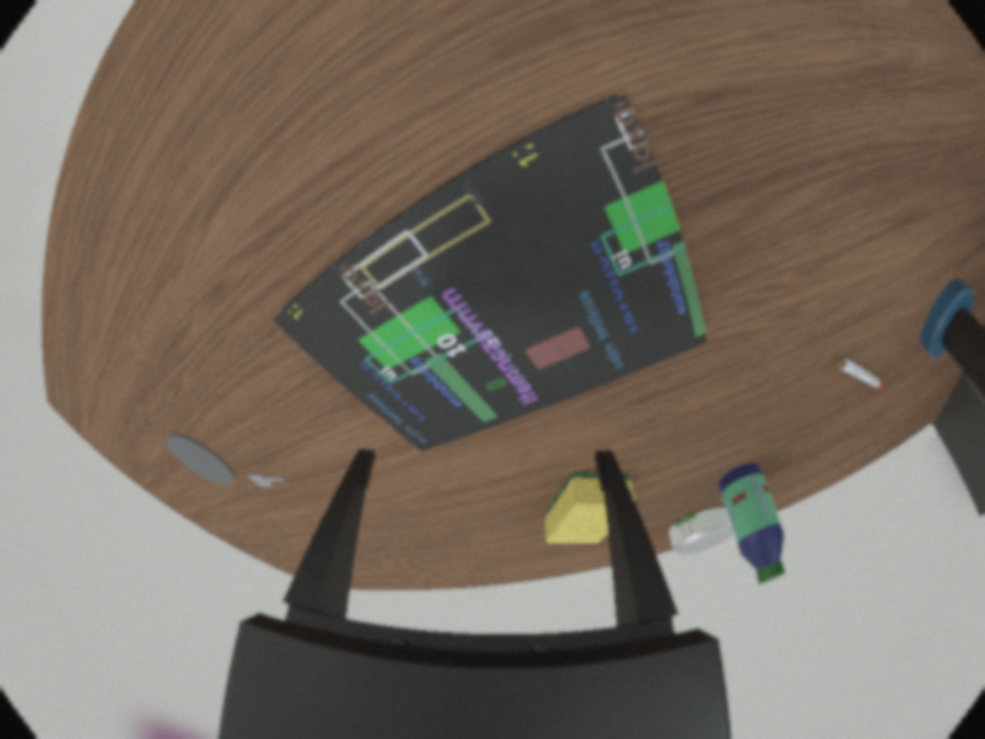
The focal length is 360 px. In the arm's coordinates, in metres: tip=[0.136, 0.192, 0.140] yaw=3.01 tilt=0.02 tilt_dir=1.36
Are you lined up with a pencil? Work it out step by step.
Pencil: at (858, 372)
Going straight down, the gripper lands at: (488, 334)
Gap right in the picture ≈ 0.323 m
Gap up in the picture ≈ -0.034 m
Picture right, in the arm's axes = (cos(yaw), sin(yaw)) = (cos(3.01), sin(3.01)) = (-0.991, 0.131)
Picture up, in the arm's axes = (-sin(yaw), cos(yaw)) = (-0.131, -0.991)
Move = gap right * picture right + gap up * picture up = 0.323 * (-0.991, 0.131) + (-0.034) * (-0.131, -0.991) = (-0.316, 0.076) m
Goal = tip + move = (0.136, 0.192) + (-0.316, 0.076) = (-0.180, 0.268) m
Distance to move = sqrt((-0.316)^2 + 0.076^2) = 0.325 m
Lined up (within 0.02 m)? 0.325 >= 0.02, so no
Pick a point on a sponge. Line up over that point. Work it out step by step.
Sponge: at (578, 510)
Going straight down, the gripper lands at: (488, 334)
Gap right in the picture ≈ 0.069 m
Gap up in the picture ≈ -0.165 m
Picture right, in the arm's axes = (cos(yaw), sin(yaw)) = (cos(3.01), sin(3.01)) = (-0.991, 0.131)
Picture up, in the arm's axes = (-sin(yaw), cos(yaw)) = (-0.131, -0.991)
Move = gap right * picture right + gap up * picture up = 0.069 * (-0.991, 0.131) + (-0.165) * (-0.131, -0.991) = (-0.047, 0.173) m
Goal = tip + move = (0.136, 0.192) + (-0.047, 0.173) = (0.089, 0.365) m
Distance to move = sqrt((-0.047)^2 + 0.173^2) = 0.179 m
Lined up before the move (within 0.02 m)? 0.179 >= 0.02, so no
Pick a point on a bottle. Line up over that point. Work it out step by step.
Bottle: at (755, 520)
Going straight down, the gripper lands at: (488, 334)
Gap right in the picture ≈ 0.248 m
Gap up in the picture ≈ -0.176 m
Picture right, in the arm's axes = (cos(yaw), sin(yaw)) = (cos(3.01), sin(3.01)) = (-0.991, 0.131)
Picture up, in the arm's axes = (-sin(yaw), cos(yaw)) = (-0.131, -0.991)
Move = gap right * picture right + gap up * picture up = 0.248 * (-0.991, 0.131) + (-0.176) * (-0.131, -0.991) = (-0.223, 0.207) m
Goal = tip + move = (0.136, 0.192) + (-0.223, 0.207) = (-0.087, 0.399) m
Distance to move = sqrt((-0.223)^2 + 0.207^2) = 0.304 m
Lined up before the move (within 0.02 m)? 0.304 >= 0.02, so no
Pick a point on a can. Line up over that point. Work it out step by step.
Can: at (701, 530)
Going straight down, the gripper lands at: (488, 334)
Gap right in the picture ≈ 0.242 m
Gap up in the picture ≈ -0.272 m
Picture right, in the arm's axes = (cos(yaw), sin(yaw)) = (cos(3.01), sin(3.01)) = (-0.991, 0.131)
Picture up, in the arm's axes = (-sin(yaw), cos(yaw)) = (-0.131, -0.991)
Move = gap right * picture right + gap up * picture up = 0.242 * (-0.991, 0.131) + (-0.272) * (-0.131, -0.991) = (-0.204, 0.301) m
Goal = tip + move = (0.136, 0.192) + (-0.204, 0.301) = (-0.068, 0.493) m
Distance to move = sqrt((-0.204)^2 + 0.301^2) = 0.364 m
Lined up before the move (within 0.02 m)? 0.364 >= 0.02, so no
